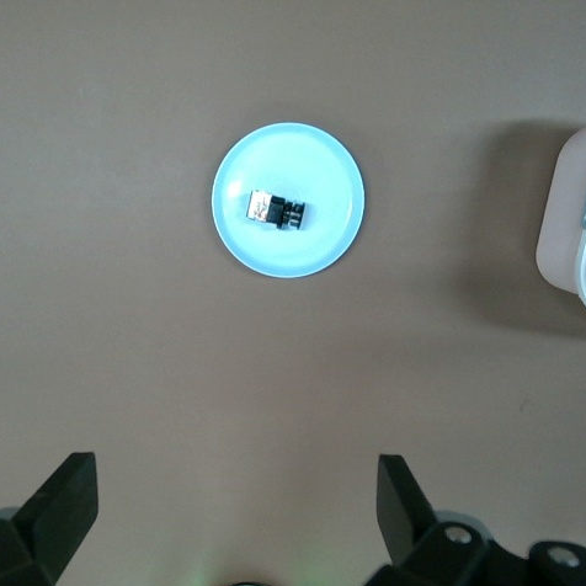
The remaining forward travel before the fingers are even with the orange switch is 16.5 inches.
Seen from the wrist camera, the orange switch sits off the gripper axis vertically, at 5.2 inches up.
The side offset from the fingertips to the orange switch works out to 0.7 inches right.
